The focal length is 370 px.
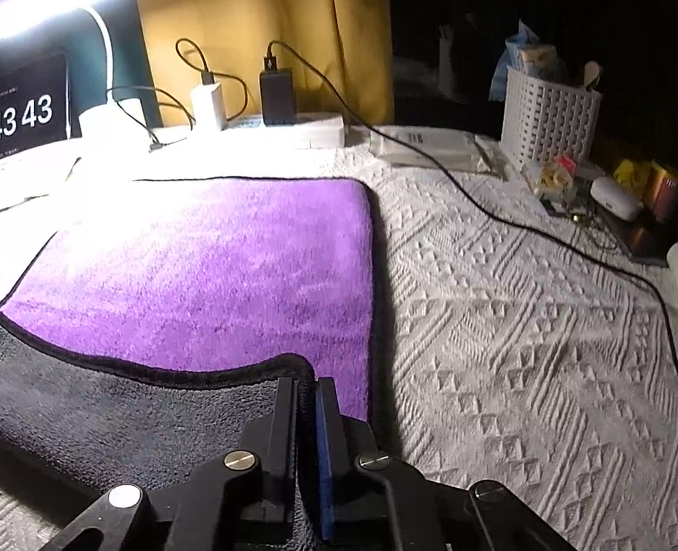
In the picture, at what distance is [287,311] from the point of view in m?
0.22

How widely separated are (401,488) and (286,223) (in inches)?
9.70

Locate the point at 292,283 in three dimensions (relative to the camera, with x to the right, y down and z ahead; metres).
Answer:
(-0.030, 0.005, 0.240)

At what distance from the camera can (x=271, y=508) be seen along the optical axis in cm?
6.4

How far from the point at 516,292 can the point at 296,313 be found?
0.498 feet

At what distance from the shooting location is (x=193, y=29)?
1.262 ft

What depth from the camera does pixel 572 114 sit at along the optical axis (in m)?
0.33

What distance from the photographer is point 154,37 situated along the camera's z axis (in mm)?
390

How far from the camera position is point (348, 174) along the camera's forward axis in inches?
14.77

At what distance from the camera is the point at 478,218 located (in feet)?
1.02

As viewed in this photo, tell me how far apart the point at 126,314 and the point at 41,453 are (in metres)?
0.11

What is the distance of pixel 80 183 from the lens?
0.37 metres

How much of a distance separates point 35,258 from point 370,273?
0.973 ft

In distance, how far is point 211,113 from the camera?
0.39 metres

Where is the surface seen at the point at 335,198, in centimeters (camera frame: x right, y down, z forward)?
(-0.2, -6.7, 31.9)

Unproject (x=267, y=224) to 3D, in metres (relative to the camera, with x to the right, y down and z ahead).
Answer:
(-0.056, -0.040, 0.292)

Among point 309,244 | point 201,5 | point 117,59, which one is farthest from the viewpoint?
point 117,59

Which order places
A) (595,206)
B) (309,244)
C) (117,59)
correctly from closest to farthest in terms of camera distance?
(309,244)
(595,206)
(117,59)

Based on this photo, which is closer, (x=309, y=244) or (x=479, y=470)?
(x=479, y=470)

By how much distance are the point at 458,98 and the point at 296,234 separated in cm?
33.7

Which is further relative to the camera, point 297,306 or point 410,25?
point 410,25

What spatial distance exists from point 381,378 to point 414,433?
36 millimetres

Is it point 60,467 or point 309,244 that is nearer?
point 60,467
